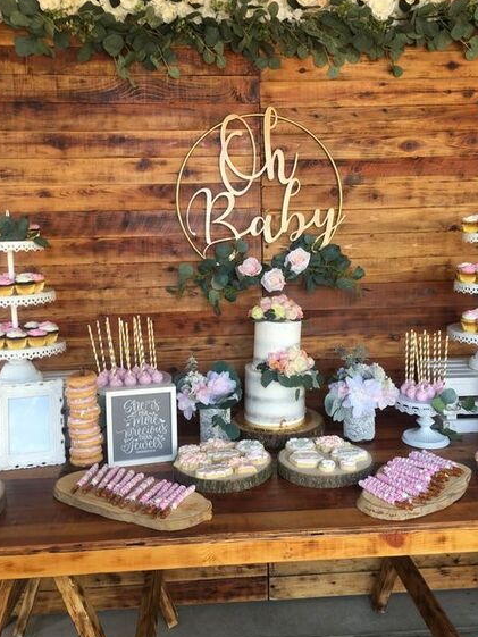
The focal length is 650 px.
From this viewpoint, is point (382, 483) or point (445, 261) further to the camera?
point (445, 261)

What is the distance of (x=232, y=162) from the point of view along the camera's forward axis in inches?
109

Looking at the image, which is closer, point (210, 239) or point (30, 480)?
point (30, 480)

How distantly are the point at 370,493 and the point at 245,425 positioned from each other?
0.63m

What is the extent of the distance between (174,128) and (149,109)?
128 mm

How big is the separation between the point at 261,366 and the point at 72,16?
152 cm

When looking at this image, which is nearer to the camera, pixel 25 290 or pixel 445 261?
pixel 25 290

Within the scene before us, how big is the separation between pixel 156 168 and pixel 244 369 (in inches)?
36.3

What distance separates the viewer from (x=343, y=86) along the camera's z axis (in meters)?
2.76

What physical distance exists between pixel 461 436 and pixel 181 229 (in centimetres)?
141

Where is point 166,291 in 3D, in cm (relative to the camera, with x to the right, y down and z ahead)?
(-31, -12, 283)

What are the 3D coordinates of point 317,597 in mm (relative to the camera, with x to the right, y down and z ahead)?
(350, 1243, 2954)

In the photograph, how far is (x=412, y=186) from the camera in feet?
9.31

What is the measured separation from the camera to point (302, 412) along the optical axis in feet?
8.33

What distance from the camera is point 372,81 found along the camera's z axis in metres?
2.76

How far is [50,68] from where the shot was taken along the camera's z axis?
104 inches

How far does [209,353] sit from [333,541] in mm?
1174

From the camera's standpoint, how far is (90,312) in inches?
111

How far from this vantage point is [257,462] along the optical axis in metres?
2.20

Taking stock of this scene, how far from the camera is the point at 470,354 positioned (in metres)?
2.95

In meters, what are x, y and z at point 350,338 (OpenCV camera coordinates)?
(0.50, 0.09, 2.93)
